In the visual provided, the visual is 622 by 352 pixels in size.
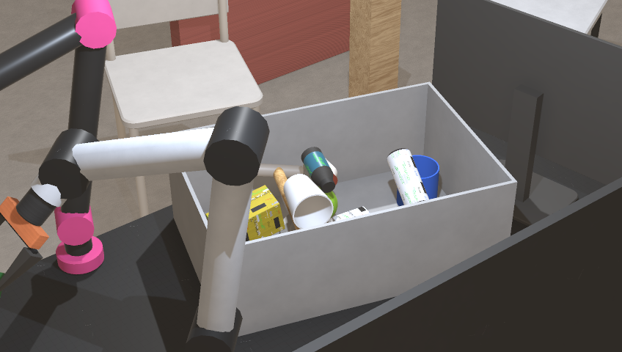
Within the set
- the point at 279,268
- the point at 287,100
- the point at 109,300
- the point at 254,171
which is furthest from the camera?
the point at 287,100

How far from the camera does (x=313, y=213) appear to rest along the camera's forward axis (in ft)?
6.940

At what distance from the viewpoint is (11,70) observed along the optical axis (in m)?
1.815

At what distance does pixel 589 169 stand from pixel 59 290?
111.2 centimetres

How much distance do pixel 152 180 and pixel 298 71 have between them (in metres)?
0.898

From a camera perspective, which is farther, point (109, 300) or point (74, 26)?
point (109, 300)

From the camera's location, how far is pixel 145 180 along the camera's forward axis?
12.073ft

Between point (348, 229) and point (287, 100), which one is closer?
point (348, 229)

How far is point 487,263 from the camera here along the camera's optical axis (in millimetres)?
1755

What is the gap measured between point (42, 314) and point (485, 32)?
1.070 m

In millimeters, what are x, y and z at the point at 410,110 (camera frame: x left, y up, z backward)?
(-222, 146, -2354)

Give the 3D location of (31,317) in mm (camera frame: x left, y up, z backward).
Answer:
(545, -275, -2055)

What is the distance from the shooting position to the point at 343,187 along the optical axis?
2.386 meters

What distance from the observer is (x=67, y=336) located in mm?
2010

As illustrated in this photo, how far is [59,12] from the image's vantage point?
4.714m

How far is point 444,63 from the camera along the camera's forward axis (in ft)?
7.645

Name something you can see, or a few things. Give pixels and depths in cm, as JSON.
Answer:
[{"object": "monitor", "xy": [532, 95], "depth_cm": 217.2}, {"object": "cup", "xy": [309, 207], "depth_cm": 213.0}]

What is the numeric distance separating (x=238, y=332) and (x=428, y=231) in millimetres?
433
